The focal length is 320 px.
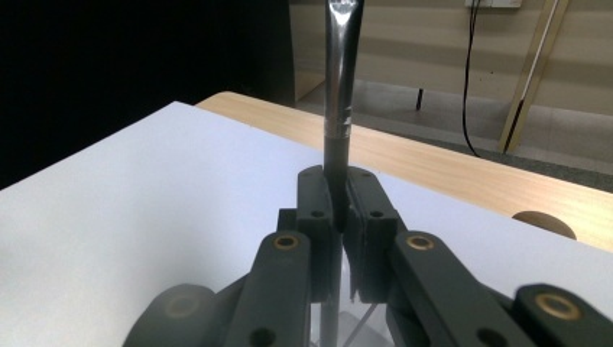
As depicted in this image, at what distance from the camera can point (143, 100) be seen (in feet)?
2.776

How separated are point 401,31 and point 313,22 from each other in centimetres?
42.7

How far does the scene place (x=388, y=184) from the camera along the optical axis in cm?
32.4

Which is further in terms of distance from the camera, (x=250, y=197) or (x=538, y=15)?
(x=538, y=15)

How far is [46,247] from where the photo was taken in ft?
1.007

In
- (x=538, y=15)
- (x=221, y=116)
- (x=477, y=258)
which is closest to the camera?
(x=477, y=258)

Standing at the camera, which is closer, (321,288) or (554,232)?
(321,288)

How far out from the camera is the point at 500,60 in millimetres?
1151

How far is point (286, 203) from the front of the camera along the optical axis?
31.9 centimetres

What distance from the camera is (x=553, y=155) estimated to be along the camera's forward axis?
51.96 inches

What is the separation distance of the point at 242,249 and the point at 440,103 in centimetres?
173.9

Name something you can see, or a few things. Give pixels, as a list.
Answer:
- shaft (340, 109)

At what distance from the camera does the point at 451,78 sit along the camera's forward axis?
50.32 inches

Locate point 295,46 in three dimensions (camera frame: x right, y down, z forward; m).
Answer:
(-0.053, -0.645, 1.611)

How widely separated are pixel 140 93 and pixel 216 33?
299 mm

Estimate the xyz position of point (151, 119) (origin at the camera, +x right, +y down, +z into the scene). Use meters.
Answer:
(-0.249, -0.086, 0.503)

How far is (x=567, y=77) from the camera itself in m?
1.074

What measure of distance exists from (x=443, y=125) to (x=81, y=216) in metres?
1.590
